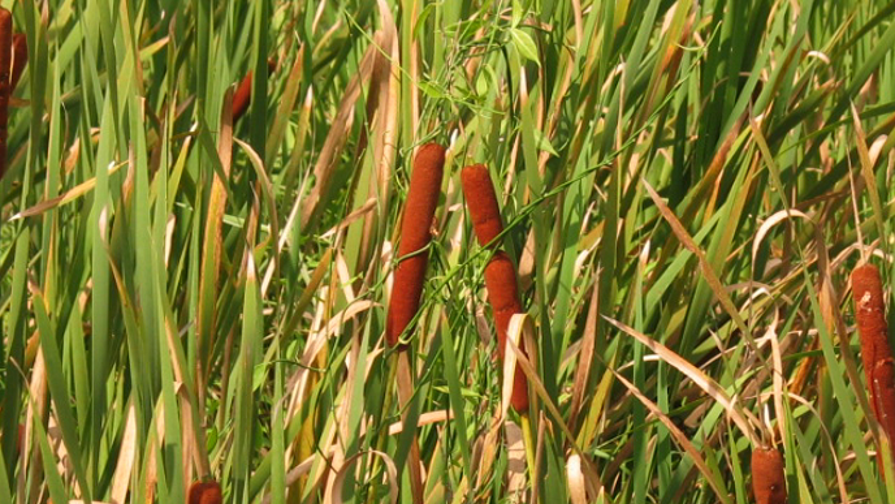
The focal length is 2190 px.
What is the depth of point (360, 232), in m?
2.053
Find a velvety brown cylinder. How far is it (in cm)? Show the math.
Pixel: (496, 265)
Edge pixels: (475, 163), (524, 412)
Size in the image = √((524 - 475)² + (412 - 163)²) = 254 px
Real size ≈ 18.5 cm
Depth = focal length × real size / size in the image = 2190 × 18.5 / 254 = 159.5 cm
